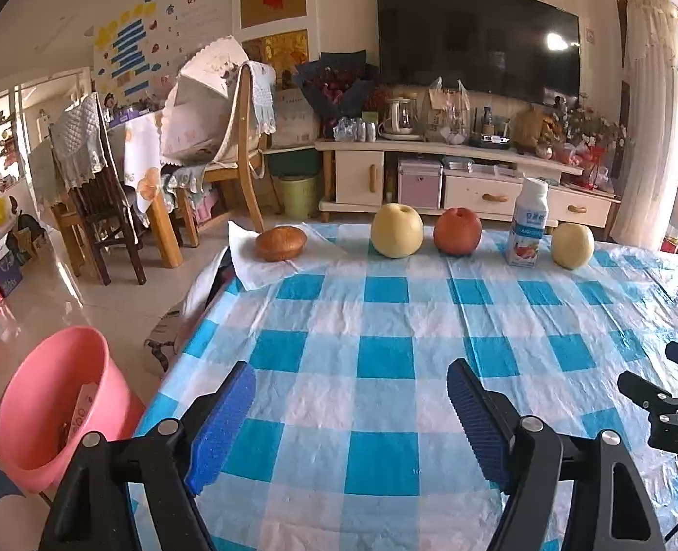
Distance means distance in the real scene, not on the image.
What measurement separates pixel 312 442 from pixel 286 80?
5.845 ft

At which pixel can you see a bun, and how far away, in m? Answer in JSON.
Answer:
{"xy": [282, 243], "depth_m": 0.430}

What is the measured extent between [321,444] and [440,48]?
1.730 m

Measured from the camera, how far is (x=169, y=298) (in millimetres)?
1148

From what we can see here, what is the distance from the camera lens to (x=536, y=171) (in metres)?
1.249

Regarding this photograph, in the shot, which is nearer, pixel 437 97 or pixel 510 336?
pixel 510 336

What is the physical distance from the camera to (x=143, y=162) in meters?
1.031

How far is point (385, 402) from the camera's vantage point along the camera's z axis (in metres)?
0.241

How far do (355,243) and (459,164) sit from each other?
114.6 cm

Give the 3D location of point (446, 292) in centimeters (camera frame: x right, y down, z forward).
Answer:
(13.6, 2.1, 36.4)

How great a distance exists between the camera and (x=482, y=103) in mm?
1326

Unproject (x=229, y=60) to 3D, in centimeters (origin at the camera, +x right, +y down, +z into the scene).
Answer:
(-50.2, -96.9, 102.4)

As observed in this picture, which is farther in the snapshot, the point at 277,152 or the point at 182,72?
the point at 277,152

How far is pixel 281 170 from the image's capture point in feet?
5.094

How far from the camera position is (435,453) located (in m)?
0.196

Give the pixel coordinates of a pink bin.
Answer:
(56, 403)

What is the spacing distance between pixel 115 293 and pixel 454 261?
1536mm

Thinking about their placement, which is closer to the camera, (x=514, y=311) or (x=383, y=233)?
(x=514, y=311)

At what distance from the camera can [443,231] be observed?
0.422m
